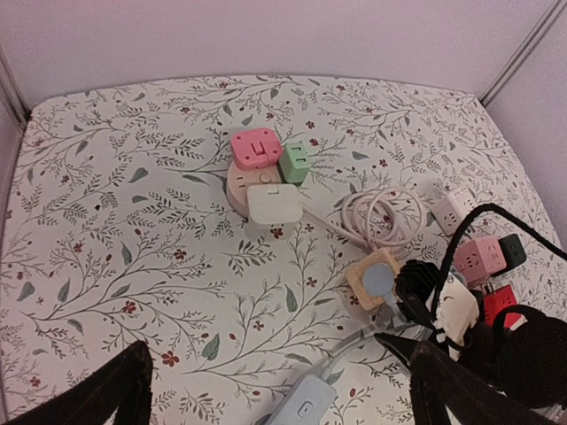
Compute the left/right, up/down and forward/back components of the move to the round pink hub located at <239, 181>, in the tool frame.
0.054 meters to the left, 0.044 meters down, 0.303 meters forward.
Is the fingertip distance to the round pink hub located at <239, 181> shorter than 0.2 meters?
No.
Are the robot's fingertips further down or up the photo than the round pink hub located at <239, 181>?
Down.
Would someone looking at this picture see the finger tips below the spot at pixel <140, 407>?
No.
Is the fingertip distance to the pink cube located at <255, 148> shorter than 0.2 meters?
No.
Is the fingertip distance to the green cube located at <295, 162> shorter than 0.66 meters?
Yes.
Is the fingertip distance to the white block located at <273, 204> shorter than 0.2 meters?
No.
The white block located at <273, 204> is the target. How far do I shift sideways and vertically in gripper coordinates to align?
0.010 meters to the left, 0.061 meters down.
